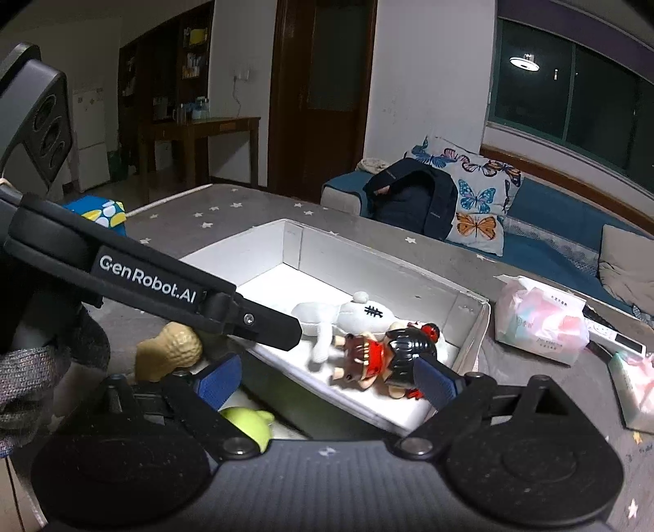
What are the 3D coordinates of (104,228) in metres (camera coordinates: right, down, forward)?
(-0.064, -0.015, 0.069)

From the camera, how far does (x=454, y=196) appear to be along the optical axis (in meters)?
1.24

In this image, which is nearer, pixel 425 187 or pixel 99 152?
pixel 425 187

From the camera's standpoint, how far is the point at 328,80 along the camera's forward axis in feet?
6.97

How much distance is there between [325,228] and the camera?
57.5cm

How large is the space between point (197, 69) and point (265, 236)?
3354 millimetres

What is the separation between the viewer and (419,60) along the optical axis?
1534 millimetres

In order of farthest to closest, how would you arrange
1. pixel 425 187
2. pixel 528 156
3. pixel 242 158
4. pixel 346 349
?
1. pixel 242 158
2. pixel 528 156
3. pixel 425 187
4. pixel 346 349

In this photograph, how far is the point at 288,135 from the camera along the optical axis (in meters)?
2.43

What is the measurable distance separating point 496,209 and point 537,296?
1.34 m

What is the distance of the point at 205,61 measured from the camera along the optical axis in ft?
7.71

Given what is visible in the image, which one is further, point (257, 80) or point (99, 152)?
point (99, 152)

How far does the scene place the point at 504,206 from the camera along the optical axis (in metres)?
1.42

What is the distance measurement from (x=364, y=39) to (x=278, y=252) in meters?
2.34

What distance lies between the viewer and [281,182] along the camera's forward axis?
2.64m

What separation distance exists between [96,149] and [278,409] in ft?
14.93

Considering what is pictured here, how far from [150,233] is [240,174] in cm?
242.8

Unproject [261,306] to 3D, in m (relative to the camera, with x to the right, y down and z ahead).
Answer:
(-0.033, 0.012, 0.148)

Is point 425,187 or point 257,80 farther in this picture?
point 257,80

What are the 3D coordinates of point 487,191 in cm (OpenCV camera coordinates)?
(84.0, -47.8, 138.8)

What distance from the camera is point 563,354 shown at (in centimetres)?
28.1

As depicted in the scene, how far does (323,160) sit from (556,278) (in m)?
2.00

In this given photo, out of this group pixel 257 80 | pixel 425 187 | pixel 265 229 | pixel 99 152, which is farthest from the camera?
pixel 99 152
